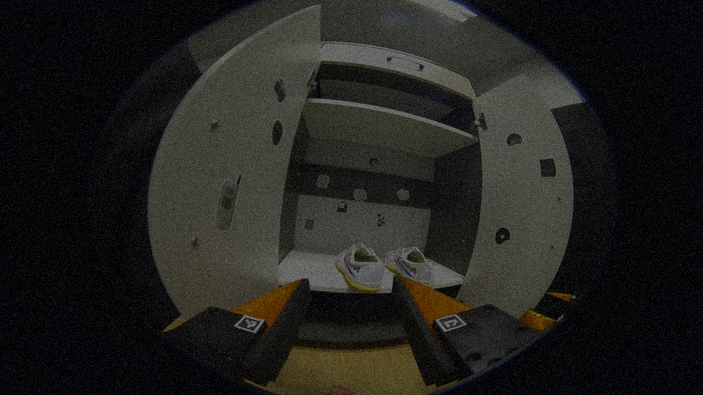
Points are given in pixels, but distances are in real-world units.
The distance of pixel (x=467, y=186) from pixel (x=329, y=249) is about 47.7 centimetres.
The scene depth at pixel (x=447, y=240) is 47.1 centimetres.
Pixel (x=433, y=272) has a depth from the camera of 29.1 centimetres.
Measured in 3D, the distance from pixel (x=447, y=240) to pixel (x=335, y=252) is 36.0 centimetres.
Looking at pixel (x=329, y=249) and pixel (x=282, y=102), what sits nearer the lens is pixel (x=282, y=102).
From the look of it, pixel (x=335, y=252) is 54.6 centimetres from the camera.
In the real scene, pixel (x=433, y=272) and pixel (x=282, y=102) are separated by 40.9 centimetres, point to point.
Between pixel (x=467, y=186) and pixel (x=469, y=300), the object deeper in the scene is pixel (x=467, y=186).
